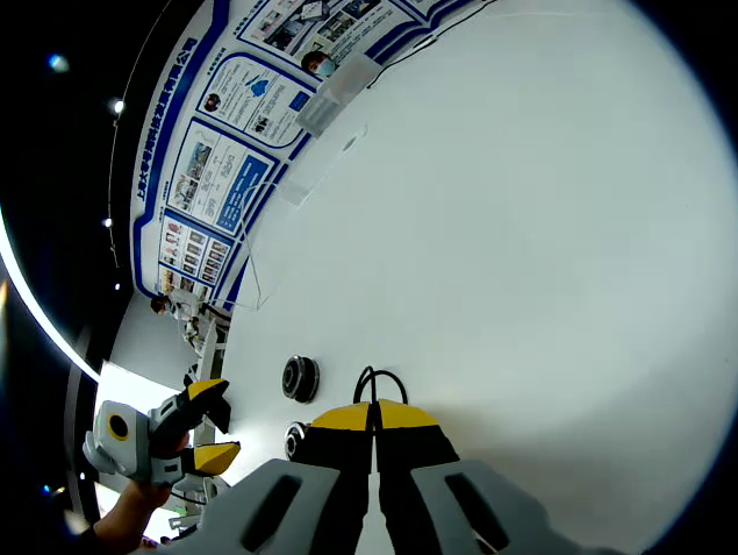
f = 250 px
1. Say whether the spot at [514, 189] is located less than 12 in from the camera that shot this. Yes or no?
yes
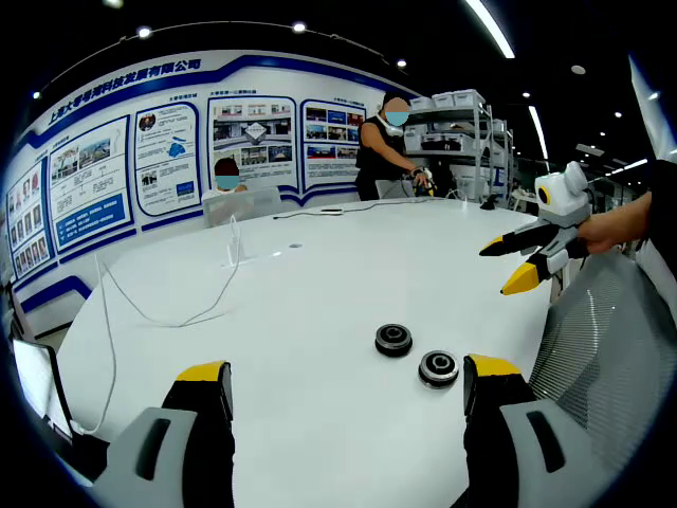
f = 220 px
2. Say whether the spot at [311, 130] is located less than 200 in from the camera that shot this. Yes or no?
yes
